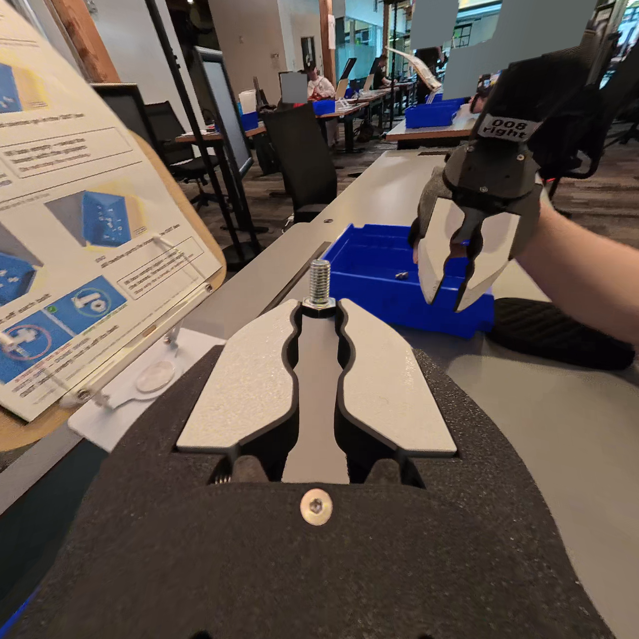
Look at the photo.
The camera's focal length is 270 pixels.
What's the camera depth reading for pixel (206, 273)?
Approx. 40.5 cm
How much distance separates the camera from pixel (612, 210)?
Approx. 215.8 cm
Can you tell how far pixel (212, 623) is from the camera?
Approx. 3.7 cm
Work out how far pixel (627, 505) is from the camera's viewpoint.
Approx. 26.7 cm
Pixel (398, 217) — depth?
Approx. 93.2 cm
